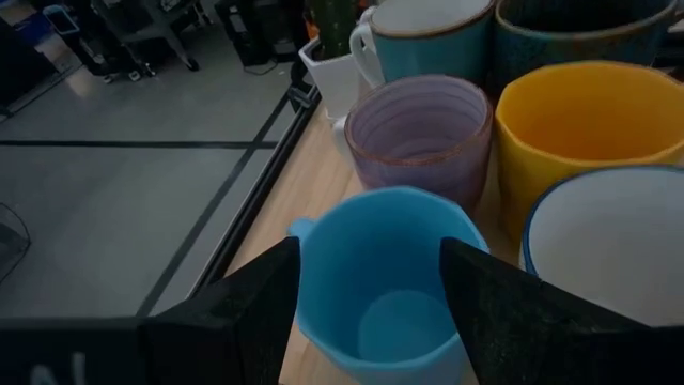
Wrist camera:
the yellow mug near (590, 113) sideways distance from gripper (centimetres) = 14 to the right
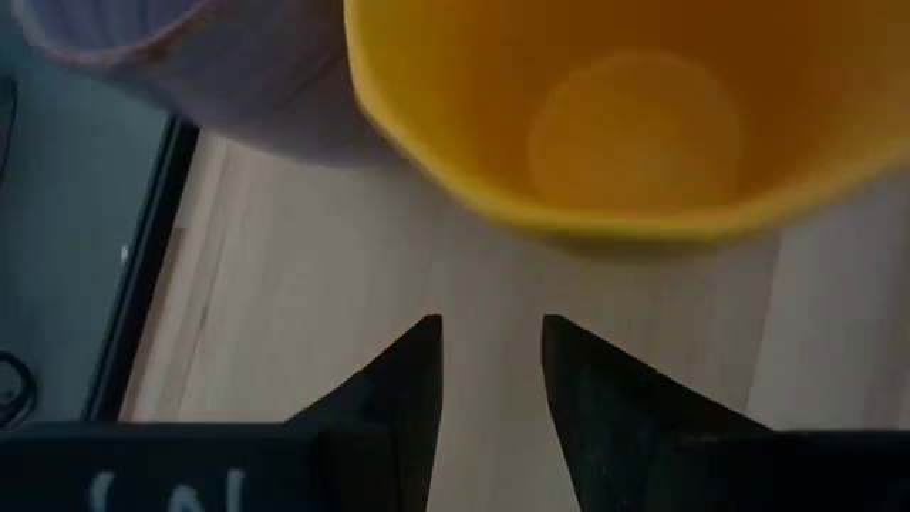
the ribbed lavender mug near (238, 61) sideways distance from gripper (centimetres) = 5 to the left
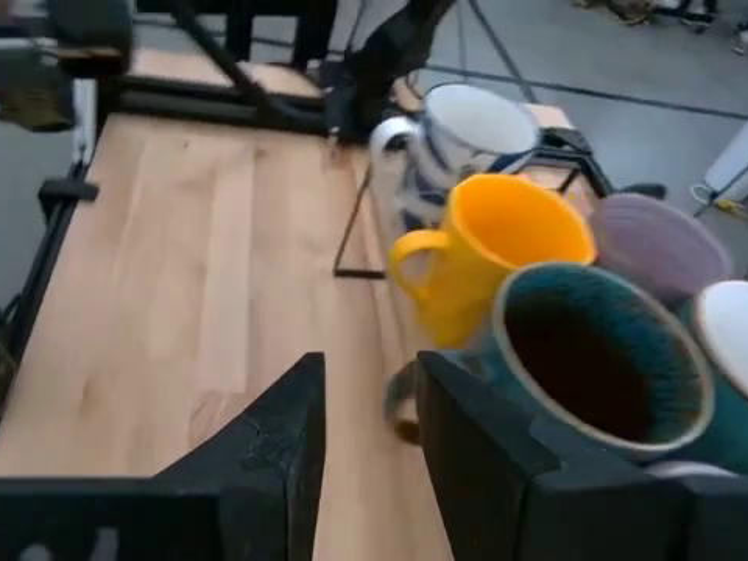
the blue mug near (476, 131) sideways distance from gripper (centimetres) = 9 to the right
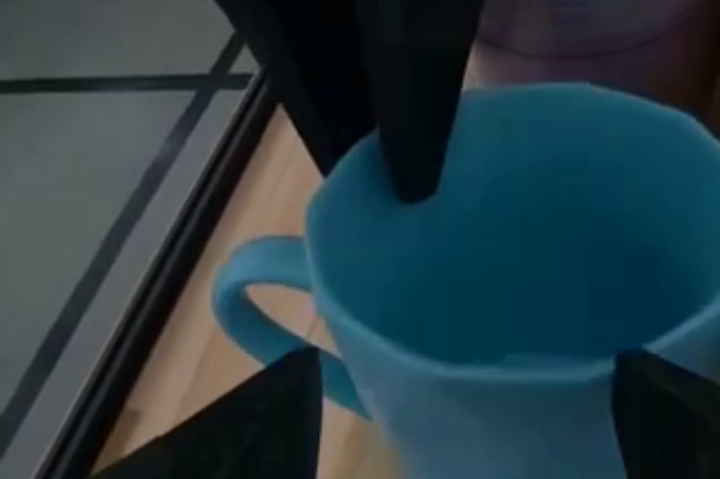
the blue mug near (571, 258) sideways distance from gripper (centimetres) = 3 to the right
